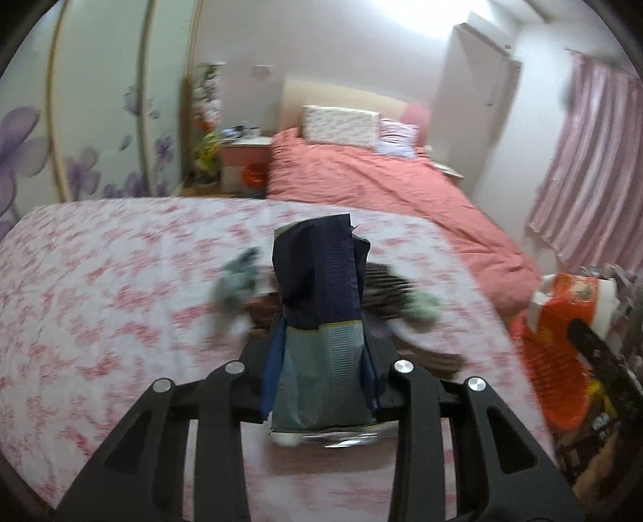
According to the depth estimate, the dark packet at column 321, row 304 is 0.106 meters from the camera.
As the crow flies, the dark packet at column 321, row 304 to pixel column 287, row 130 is 2.096 meters.
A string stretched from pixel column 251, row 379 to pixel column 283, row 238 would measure 0.072 meters.
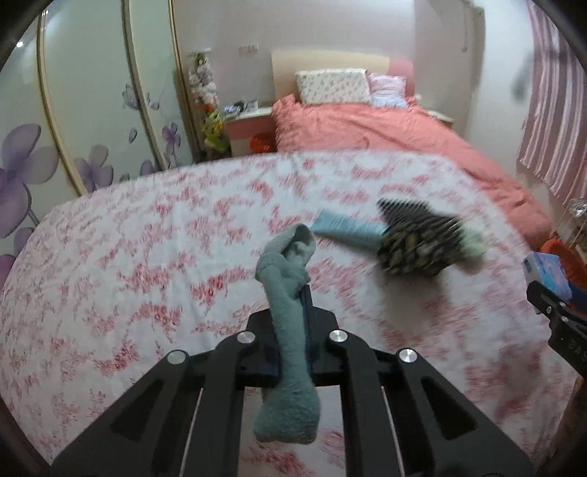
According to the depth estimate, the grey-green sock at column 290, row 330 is 0.085 meters from the camera.
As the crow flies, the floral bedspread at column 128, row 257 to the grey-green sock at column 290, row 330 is 0.265 meters.
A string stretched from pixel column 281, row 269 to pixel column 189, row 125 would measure 2.355 meters.
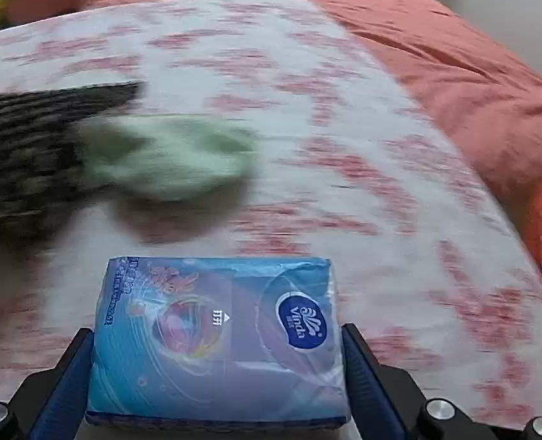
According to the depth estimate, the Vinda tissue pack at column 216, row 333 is 0.103 meters from the camera.
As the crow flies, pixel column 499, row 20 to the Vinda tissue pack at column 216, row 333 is 3.084 meters.
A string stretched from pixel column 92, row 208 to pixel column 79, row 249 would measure 0.022 meters.
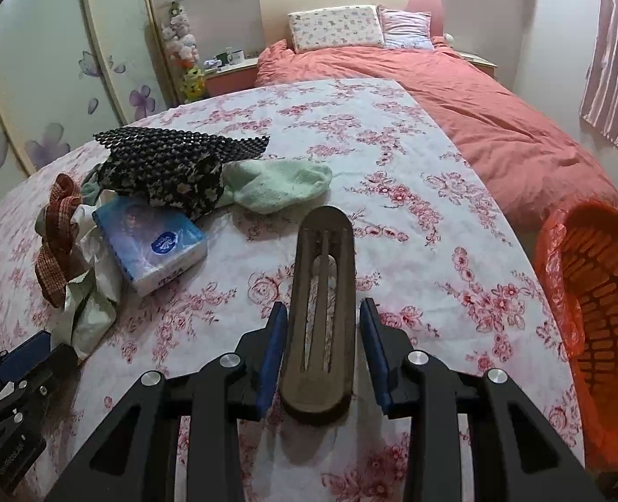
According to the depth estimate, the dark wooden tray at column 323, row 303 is 0.122 meters from the camera.
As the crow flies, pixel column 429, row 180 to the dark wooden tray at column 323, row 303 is 0.130 meters.
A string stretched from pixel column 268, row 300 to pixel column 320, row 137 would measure 0.164 meters.
